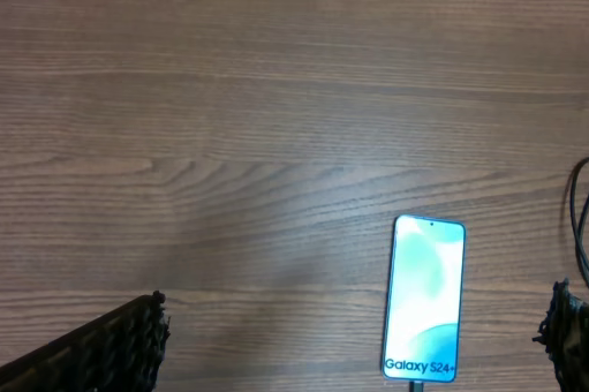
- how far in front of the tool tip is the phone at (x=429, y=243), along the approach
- ~25 cm.
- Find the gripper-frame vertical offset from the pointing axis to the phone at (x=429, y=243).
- 15 cm down.
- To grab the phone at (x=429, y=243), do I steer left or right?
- Right.
